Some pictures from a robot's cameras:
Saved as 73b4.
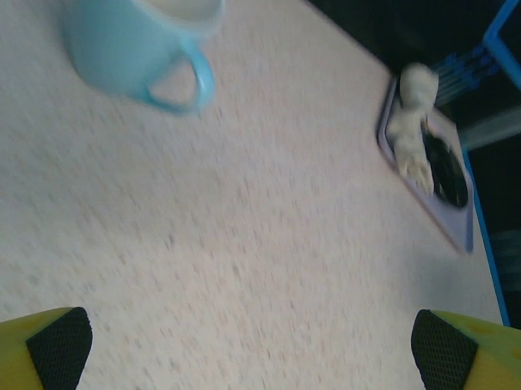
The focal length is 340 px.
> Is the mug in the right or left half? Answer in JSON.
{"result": "left"}
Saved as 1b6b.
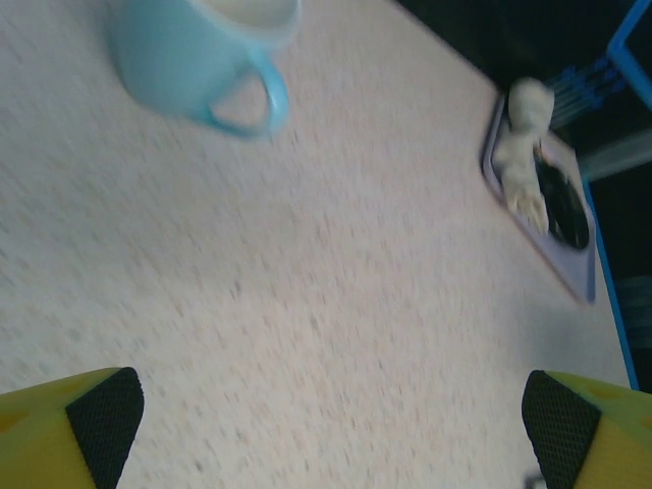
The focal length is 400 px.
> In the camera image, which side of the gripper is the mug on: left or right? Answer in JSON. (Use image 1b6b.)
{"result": "left"}
